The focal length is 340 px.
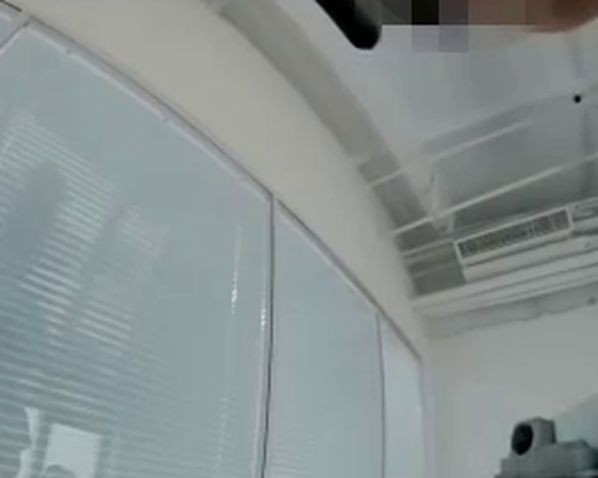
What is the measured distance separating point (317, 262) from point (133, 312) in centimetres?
109.5

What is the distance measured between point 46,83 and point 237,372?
1004mm

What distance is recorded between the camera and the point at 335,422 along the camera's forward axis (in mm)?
1347

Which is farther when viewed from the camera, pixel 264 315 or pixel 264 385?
pixel 264 315

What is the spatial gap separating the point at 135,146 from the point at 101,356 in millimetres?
659

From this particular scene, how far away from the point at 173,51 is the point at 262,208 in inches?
30.60

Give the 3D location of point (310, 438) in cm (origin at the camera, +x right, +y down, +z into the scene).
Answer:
(7.9, 70.6, 114.1)

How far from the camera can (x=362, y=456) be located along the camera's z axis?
148.1 cm

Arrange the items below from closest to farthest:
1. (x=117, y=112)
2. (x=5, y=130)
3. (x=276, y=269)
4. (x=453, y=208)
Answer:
1. (x=5, y=130)
2. (x=117, y=112)
3. (x=276, y=269)
4. (x=453, y=208)

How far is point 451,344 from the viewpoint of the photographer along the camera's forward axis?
325.6 cm

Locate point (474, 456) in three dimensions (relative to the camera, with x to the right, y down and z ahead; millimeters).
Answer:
(1605, 1638, 2551)

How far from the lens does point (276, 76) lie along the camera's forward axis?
7.965 feet

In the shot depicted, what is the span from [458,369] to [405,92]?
7.535 ft

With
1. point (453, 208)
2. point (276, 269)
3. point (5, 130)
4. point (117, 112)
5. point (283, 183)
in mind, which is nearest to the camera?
point (5, 130)

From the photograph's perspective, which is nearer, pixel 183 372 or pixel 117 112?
pixel 183 372

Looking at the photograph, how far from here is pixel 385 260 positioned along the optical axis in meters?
2.877

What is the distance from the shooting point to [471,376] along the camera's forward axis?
117.70 inches

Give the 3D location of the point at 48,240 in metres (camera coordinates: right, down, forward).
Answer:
(-0.520, -0.034, 0.627)

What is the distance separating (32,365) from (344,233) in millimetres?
1930

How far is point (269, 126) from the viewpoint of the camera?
6.267ft

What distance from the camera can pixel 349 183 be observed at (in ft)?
9.101

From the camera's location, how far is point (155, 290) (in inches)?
32.39

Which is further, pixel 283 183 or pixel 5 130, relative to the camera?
pixel 283 183
